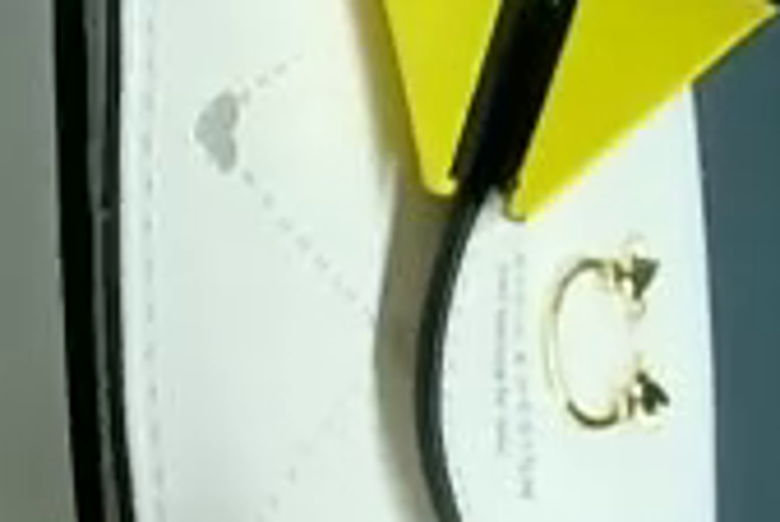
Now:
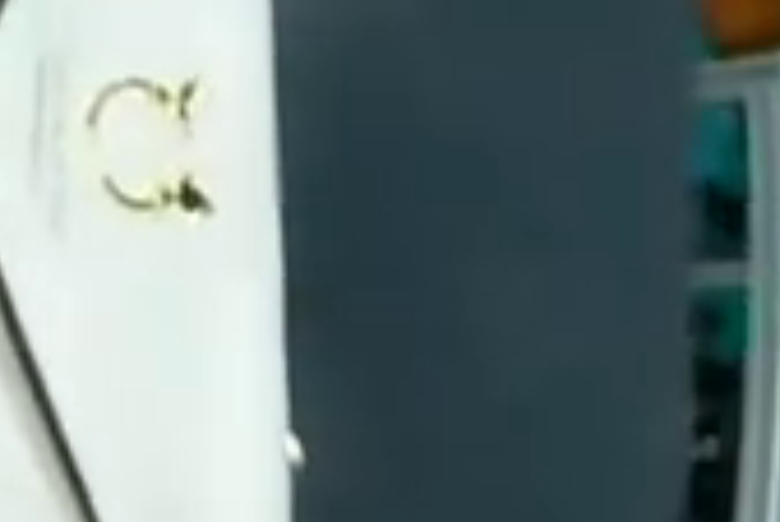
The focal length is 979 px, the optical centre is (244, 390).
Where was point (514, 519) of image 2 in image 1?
[754, 504]
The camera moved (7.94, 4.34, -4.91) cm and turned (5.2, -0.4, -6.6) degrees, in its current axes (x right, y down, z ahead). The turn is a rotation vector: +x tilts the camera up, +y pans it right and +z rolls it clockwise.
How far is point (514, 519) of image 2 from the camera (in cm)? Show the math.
In image 1: (754, 504)
Lens distortion: too large to triangulate
Depth by eye ≈ 37.0 cm
